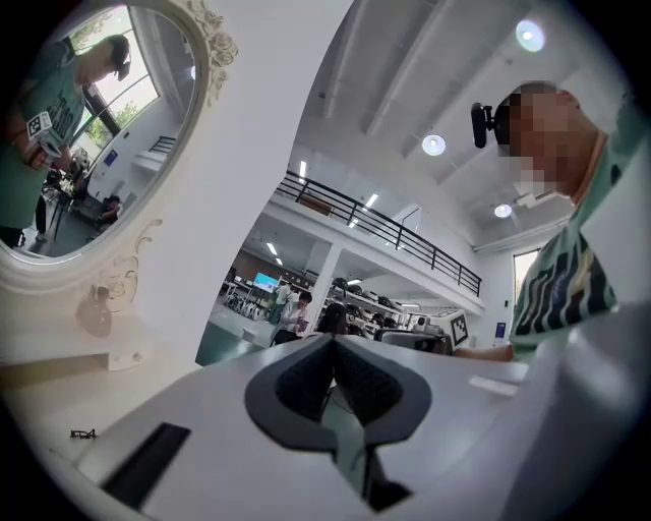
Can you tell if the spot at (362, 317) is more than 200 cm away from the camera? Yes
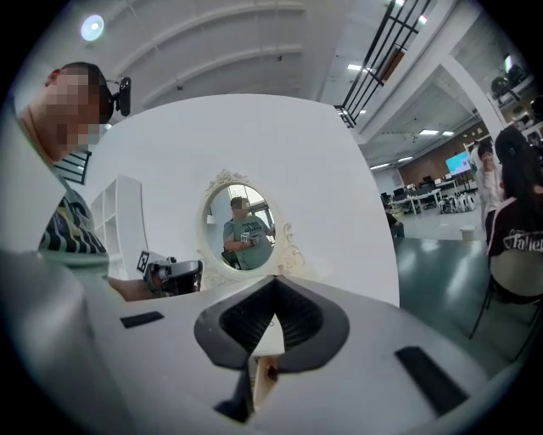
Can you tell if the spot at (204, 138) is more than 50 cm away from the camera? Yes
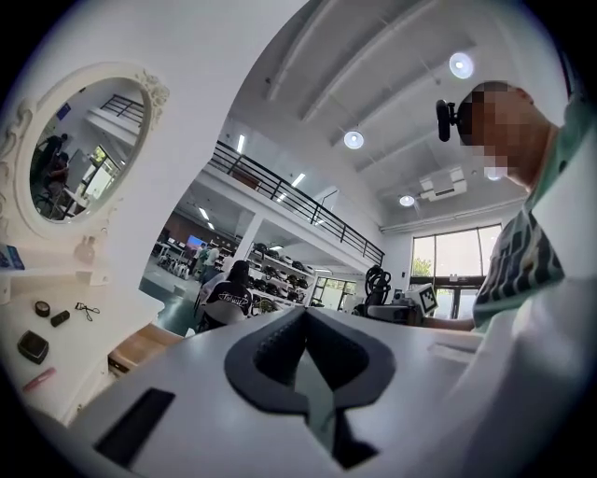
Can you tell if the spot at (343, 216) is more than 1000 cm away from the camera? No
